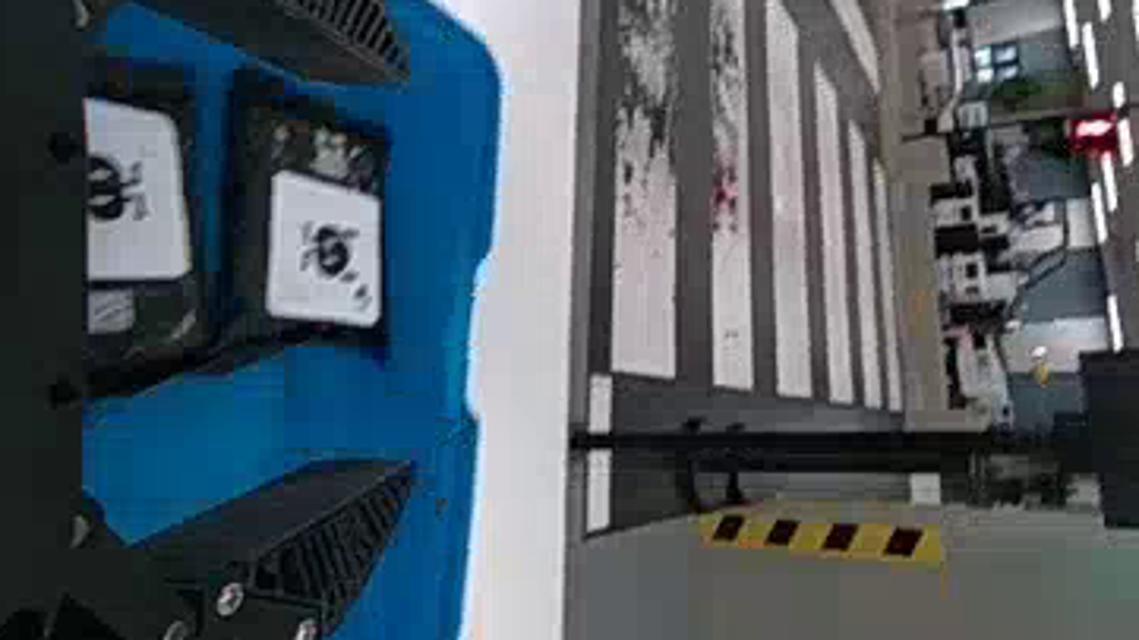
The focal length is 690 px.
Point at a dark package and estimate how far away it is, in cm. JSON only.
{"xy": [146, 275], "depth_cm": 26.5}
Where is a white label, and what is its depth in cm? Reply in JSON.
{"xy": [323, 288], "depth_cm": 31.8}
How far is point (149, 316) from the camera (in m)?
0.265
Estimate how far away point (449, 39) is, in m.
0.363
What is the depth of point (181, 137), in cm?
28.8
